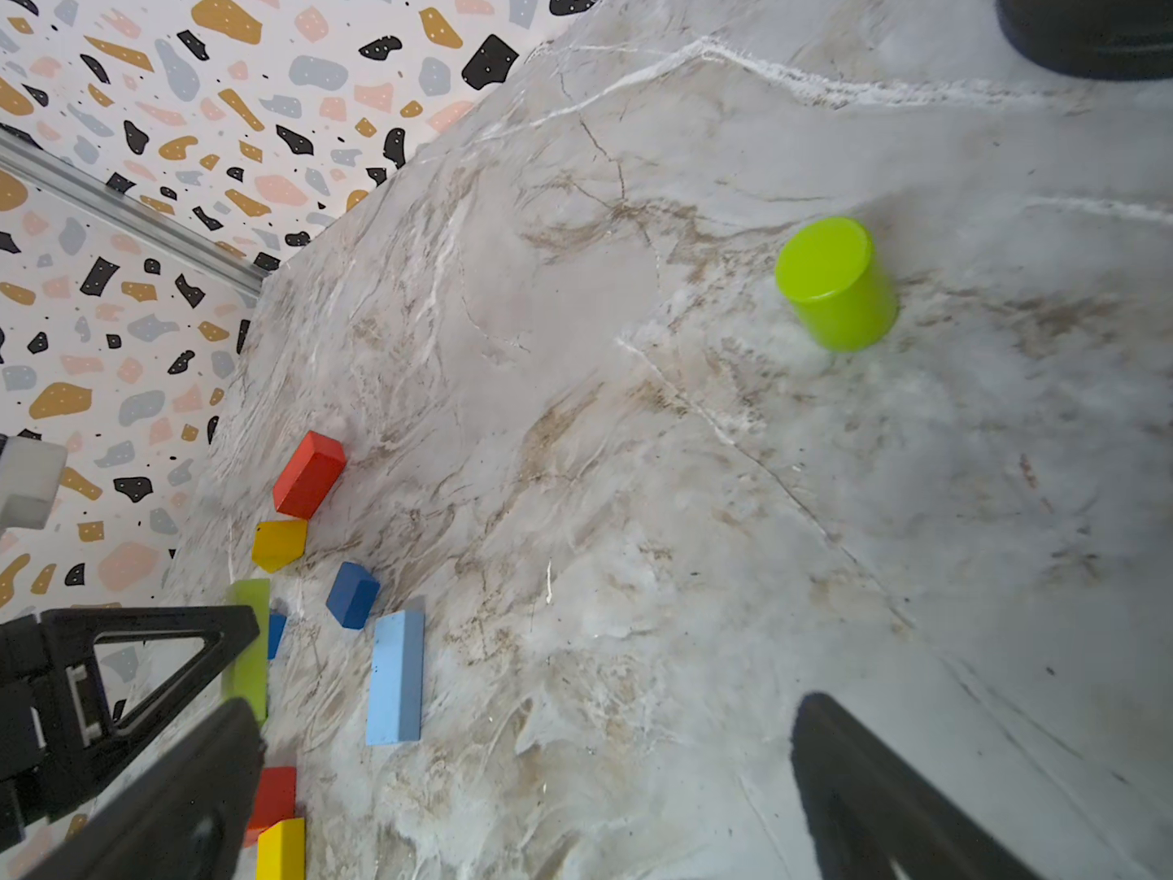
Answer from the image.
[request] Turning the image 90 degrees clockwise, in which half would the red block at (307, 479) land, bottom or top?
[reply] Top.
[request] If the image is cropped to the columns between its right edge and the green cylinder at (834, 282)'s center, is the small yellow cube at (281, 845)'s center inside the crop?
[reply] No.
[request] If the camera were focused on the green cylinder at (834, 282), would switching to the red block at (307, 479) mean focusing nearer?
[reply] No.
[request] Which horizontal direction in the image must a gripper holding the green cylinder at (834, 282) go to deliver it to the red block at (307, 479), right or left?
[reply] Left.
